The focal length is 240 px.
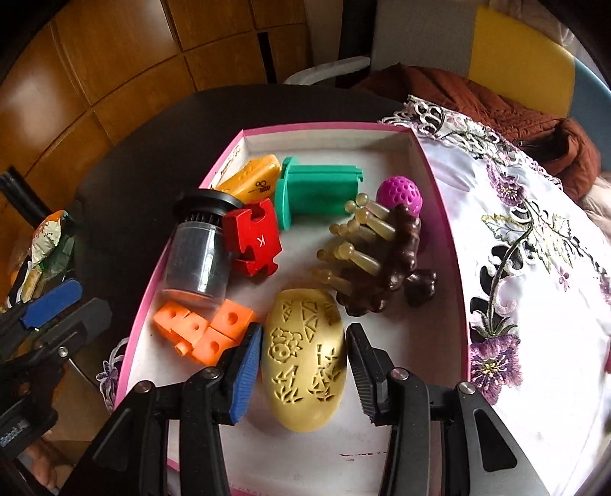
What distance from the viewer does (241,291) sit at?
0.514ft

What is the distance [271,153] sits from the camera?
0.242m

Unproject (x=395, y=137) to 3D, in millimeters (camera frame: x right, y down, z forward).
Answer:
(95, -134, 203)

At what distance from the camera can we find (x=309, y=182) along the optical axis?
15.5 cm

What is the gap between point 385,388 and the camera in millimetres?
72

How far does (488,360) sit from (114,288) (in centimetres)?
32.7

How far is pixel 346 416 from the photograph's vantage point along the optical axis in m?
0.109

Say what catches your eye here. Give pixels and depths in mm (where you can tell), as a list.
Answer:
- clear jar [199,259]
- pale yellow carved egg [304,358]: 102 mm
- white embroidered cloth [535,267]
- orange-yellow wedge [252,177]: 180 mm
- magenta dimpled ball [399,196]: 128 mm
- shallow pink tray [434,343]: 120 mm

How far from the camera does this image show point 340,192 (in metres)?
0.157

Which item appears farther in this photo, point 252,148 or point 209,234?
point 252,148

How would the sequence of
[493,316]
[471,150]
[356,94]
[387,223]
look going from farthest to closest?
[356,94] > [471,150] > [493,316] > [387,223]

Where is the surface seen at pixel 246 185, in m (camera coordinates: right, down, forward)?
(-0.047, -0.066, 0.179)

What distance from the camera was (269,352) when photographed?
107 mm

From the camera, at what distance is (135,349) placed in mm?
116

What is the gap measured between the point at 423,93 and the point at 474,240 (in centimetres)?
51.1

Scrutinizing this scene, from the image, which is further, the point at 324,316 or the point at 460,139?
the point at 460,139

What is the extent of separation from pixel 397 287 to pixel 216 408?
0.276ft

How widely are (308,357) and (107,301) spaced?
8.46 inches
